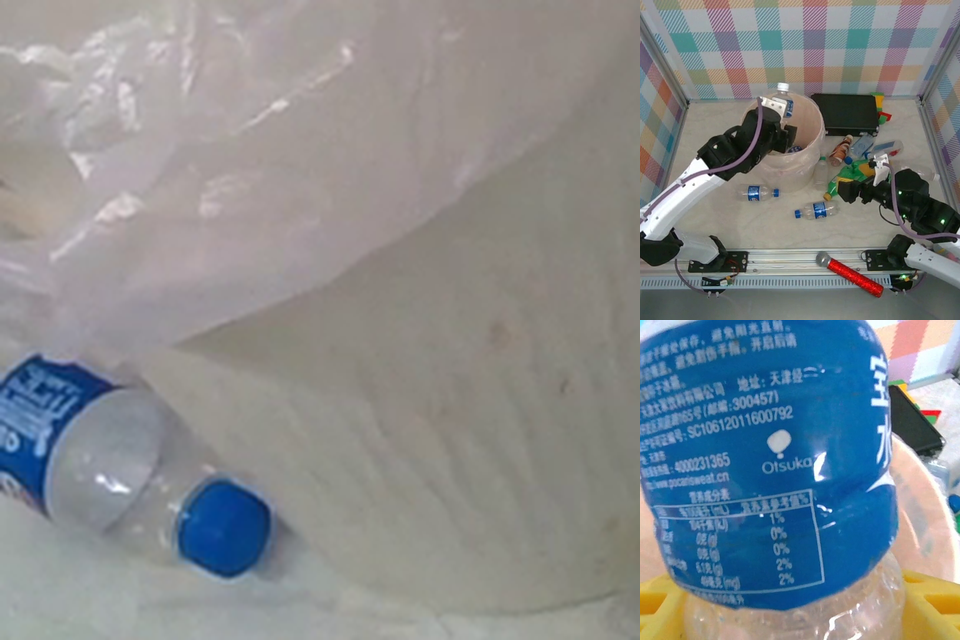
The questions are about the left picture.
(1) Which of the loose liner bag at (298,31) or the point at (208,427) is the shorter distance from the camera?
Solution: the loose liner bag at (298,31)
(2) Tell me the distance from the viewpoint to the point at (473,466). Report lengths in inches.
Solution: about 13.5 in
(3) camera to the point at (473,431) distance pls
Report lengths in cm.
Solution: about 32.8 cm
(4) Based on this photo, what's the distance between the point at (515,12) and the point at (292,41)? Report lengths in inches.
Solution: about 1.7 in
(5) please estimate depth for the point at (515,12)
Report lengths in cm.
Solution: about 21.3 cm
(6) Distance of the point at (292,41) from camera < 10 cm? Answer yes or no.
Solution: no
